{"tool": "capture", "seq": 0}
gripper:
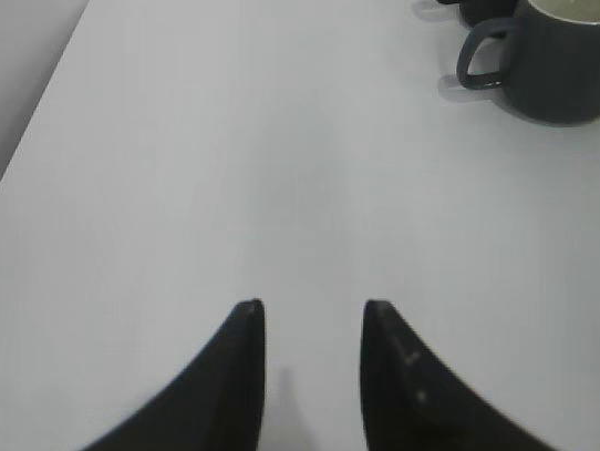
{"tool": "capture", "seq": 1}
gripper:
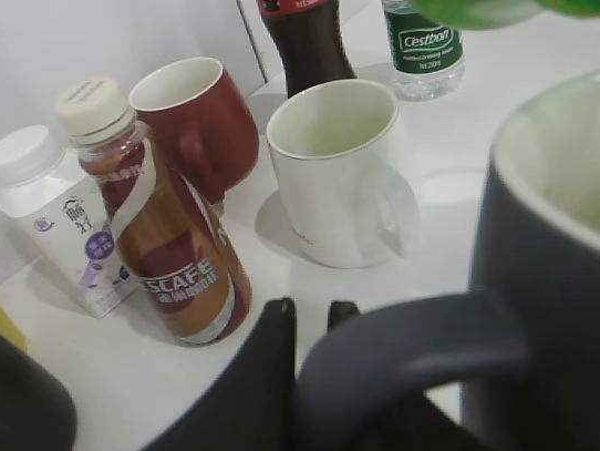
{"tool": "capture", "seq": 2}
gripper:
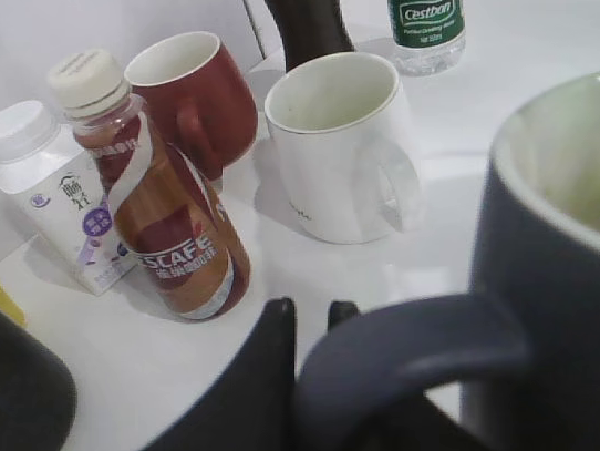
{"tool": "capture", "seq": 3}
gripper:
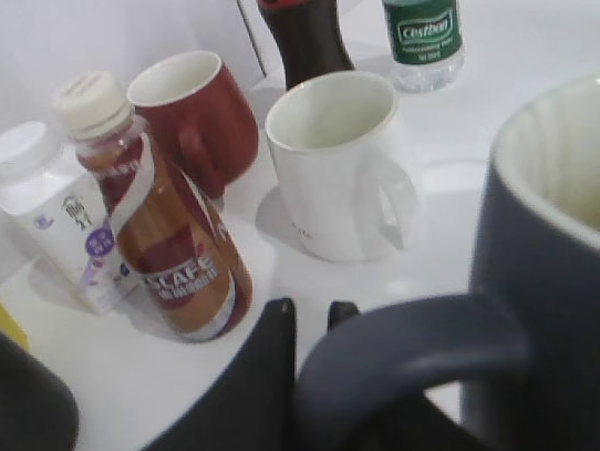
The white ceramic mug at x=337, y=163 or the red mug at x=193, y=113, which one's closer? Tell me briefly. The white ceramic mug, I think.
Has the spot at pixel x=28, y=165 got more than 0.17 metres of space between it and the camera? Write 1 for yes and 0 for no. 1
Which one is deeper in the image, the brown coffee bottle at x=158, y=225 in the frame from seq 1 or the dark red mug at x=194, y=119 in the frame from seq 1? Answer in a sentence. The farther one is the dark red mug.
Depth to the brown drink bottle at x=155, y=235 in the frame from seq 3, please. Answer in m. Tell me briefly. Roughly 0.277 metres from the viewpoint.
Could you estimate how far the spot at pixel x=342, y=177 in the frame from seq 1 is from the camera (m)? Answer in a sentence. It's about 0.296 metres away.
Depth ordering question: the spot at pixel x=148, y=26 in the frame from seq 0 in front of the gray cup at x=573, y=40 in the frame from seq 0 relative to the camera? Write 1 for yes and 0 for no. 0
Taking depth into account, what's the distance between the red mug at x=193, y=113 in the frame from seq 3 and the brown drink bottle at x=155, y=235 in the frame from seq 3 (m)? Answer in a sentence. It comes to 0.146 metres.
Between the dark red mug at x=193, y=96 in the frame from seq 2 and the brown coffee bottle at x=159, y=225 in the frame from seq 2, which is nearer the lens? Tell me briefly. The brown coffee bottle, it seems.
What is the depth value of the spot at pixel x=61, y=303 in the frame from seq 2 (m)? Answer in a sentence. The spot at pixel x=61, y=303 in the frame from seq 2 sits about 0.373 metres away.
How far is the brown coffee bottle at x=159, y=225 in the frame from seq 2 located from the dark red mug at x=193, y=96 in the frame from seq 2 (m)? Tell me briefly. About 0.146 metres, straight-line.
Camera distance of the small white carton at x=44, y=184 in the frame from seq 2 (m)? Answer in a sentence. It's about 0.315 metres away.
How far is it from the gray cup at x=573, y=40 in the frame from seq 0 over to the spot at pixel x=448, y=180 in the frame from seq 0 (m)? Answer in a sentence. The distance is about 0.113 metres.
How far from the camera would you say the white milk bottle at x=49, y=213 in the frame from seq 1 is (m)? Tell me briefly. Looks like 0.321 metres.
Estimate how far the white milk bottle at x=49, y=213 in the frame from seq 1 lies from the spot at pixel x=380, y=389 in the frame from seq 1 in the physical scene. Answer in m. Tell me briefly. Roughly 0.297 metres in a straight line.
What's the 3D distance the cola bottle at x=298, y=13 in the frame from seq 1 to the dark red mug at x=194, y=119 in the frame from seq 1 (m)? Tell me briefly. Estimated: 0.107 metres.
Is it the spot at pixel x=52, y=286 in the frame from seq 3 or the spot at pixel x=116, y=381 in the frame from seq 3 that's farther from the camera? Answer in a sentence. It would be the spot at pixel x=52, y=286 in the frame from seq 3.
